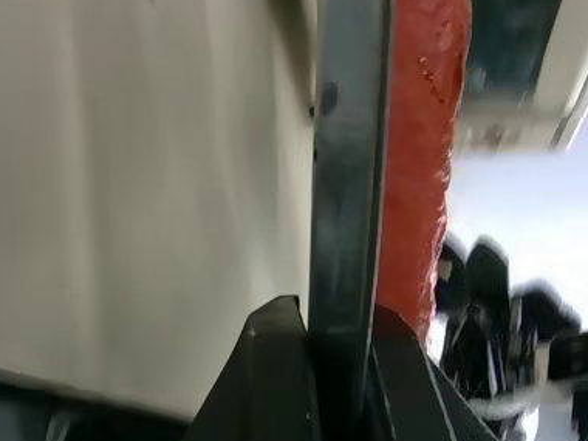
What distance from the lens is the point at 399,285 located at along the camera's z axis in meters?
0.109

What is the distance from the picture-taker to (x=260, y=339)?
0.074m

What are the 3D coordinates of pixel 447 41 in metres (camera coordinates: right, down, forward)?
(0.027, -0.032, 0.112)

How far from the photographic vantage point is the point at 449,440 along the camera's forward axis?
0.062 metres

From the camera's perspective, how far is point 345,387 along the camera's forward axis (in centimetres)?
6.8

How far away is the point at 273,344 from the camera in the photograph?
73 mm

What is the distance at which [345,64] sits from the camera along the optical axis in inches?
2.53

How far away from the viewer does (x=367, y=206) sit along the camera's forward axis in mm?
64

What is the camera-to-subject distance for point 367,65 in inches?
2.49

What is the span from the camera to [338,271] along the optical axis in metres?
0.066
